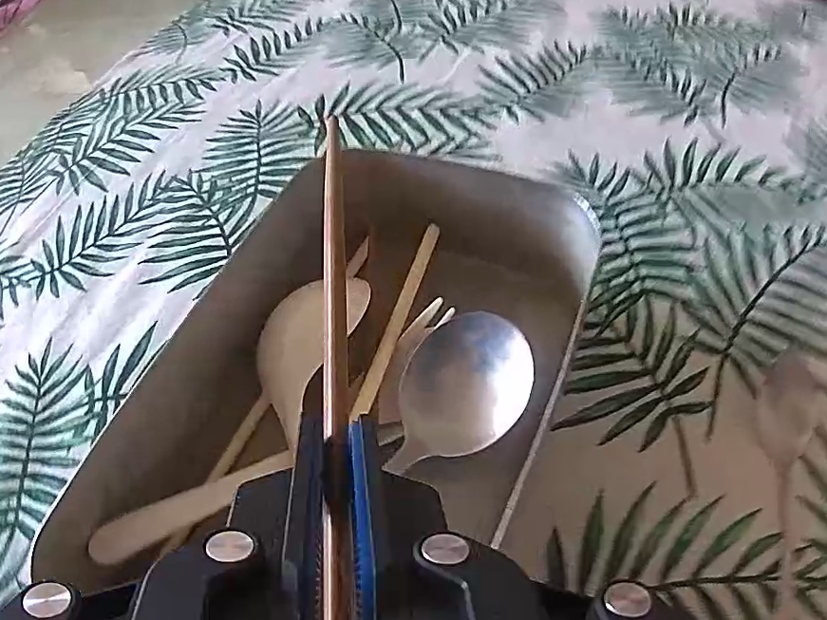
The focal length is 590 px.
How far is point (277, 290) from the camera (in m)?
0.231
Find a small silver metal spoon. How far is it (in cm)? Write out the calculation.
Pixel: (468, 384)
Edge pixels: (454, 456), (478, 311)
Size in pixels = √((478 − 454)² + (456 − 311)²) = 147 px
Actual size ≈ 4.9 cm
Depth = focal length × actual size / size in pixels = 590 × 4.9 / 147 = 19.7 cm
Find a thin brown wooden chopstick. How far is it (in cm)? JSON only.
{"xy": [336, 336], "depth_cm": 14.4}
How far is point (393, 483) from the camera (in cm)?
9.9
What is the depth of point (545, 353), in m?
0.214
